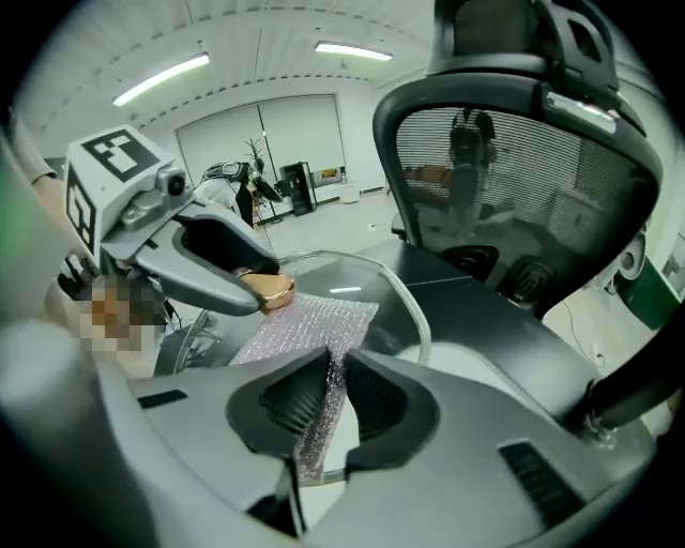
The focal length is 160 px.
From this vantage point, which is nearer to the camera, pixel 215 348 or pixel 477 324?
pixel 477 324

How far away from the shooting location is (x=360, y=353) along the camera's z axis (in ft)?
0.315

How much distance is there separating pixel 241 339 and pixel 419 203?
1.106ft

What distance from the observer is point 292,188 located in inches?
118.19

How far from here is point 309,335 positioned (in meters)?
0.121

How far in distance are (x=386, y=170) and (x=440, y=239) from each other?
0.167 meters

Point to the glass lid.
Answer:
[359,280]

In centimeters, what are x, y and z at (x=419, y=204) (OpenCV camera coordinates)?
(13.5, -11.4, 25.3)

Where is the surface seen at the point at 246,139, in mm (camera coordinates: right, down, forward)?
(-1917, -2660, 2452)

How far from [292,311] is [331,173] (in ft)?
13.891

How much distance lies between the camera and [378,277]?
0.224m

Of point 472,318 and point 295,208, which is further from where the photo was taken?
point 295,208

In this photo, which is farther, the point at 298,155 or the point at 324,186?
the point at 324,186

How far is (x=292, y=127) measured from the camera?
2.701 meters

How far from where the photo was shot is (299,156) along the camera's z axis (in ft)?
10.162

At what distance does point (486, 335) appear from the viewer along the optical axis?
131mm

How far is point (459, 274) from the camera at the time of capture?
0.670ft

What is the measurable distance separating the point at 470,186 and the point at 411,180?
0.092 meters
